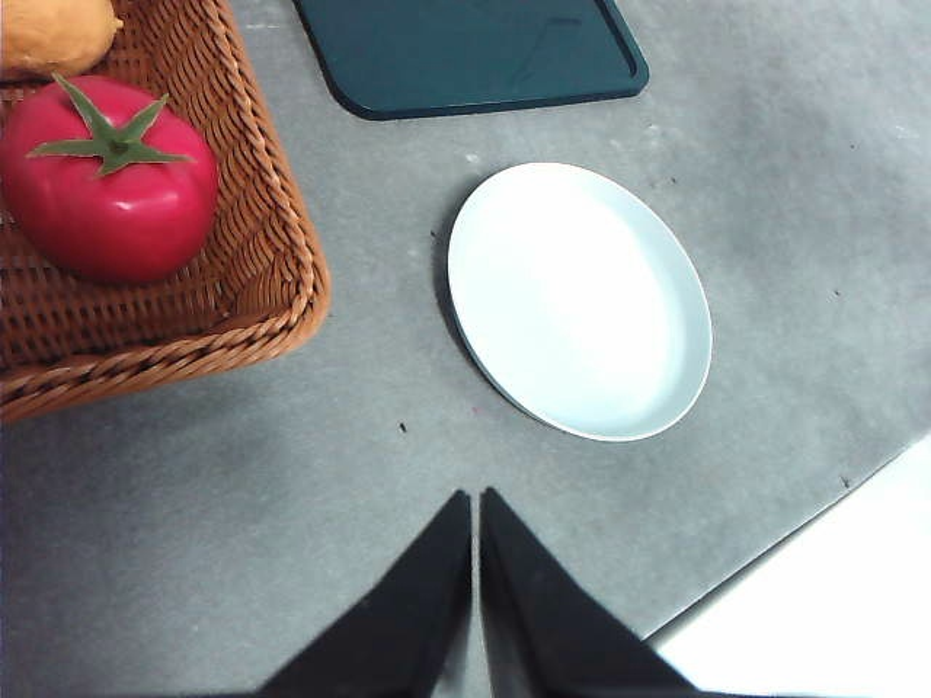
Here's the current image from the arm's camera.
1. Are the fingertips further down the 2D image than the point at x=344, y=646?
No.
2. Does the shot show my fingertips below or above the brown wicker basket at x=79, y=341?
Below.
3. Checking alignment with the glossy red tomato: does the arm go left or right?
Left.
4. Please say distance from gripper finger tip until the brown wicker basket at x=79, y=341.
Around 24 cm.
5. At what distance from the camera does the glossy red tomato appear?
Around 25 cm.
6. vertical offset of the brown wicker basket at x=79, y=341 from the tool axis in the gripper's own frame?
Down 3 cm.
